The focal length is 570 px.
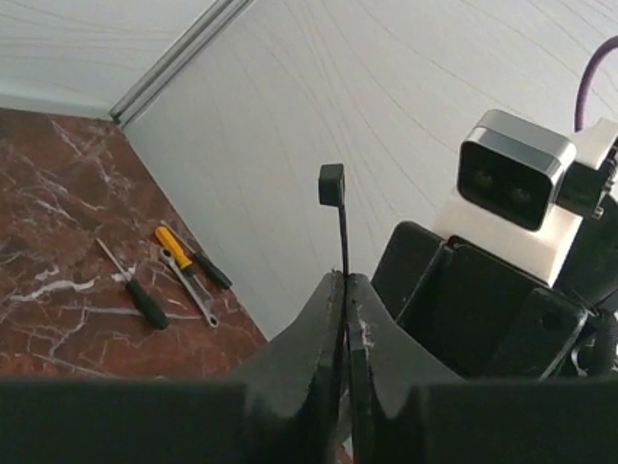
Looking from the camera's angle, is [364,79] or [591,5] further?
[364,79]

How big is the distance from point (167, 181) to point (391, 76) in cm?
42.2

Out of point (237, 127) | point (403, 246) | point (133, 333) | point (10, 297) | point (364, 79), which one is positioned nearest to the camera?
point (403, 246)

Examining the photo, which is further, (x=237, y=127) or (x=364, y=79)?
(x=237, y=127)

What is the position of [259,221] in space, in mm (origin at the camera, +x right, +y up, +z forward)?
(-81, 18, 956)

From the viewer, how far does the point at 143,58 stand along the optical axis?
931 millimetres

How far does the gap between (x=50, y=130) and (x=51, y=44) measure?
118mm

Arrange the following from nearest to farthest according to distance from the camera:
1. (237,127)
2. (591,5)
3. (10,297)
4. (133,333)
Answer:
(10,297) < (133,333) < (591,5) < (237,127)

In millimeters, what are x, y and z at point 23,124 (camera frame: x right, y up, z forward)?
(-381, 145, 779)

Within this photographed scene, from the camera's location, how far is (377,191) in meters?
0.877

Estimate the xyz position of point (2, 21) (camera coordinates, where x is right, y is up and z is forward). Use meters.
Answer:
(-0.363, 0.250, 0.684)

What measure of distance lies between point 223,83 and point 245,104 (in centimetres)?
5.3

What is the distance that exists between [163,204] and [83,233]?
0.200 meters

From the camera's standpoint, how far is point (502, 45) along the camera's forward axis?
78.4 centimetres

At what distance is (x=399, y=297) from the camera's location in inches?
9.23

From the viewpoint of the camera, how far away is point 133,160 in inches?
36.72

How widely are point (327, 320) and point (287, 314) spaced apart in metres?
0.856

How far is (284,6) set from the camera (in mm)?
901

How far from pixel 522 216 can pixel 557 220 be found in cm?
1.6

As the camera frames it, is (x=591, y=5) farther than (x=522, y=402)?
Yes

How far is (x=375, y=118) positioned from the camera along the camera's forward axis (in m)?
0.865

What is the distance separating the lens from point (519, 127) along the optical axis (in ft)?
0.734

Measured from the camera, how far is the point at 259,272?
965mm
